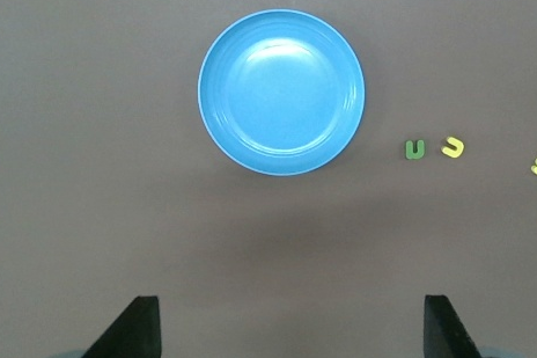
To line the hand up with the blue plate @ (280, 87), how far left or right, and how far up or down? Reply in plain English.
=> 41 mm to the left and 87 mm up in the gripper frame.
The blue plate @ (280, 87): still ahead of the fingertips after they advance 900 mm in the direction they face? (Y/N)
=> N
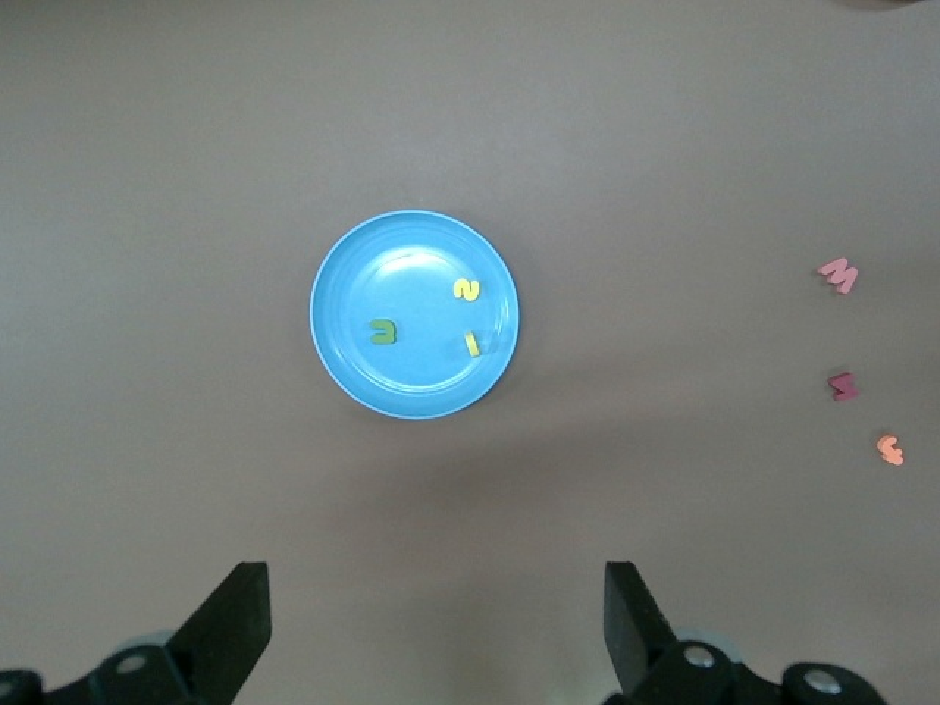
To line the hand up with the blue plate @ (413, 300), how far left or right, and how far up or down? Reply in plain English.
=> 50 mm to the left and 85 mm up in the gripper frame.
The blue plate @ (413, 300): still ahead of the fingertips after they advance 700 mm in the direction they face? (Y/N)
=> N
